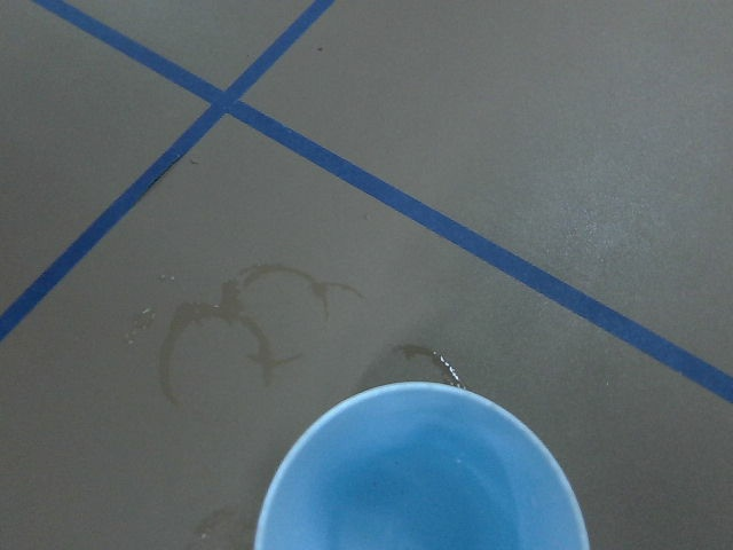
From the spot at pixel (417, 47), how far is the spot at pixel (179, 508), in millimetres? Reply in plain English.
Straight-line distance, the spot at pixel (417, 47) to the spot at pixel (179, 508): 251 millimetres.
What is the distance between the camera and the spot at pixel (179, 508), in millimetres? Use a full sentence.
The camera sees the spot at pixel (179, 508) at a depth of 204 millimetres.
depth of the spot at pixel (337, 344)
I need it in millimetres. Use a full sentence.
The range from the camera to the spot at pixel (337, 344) is 226 millimetres.
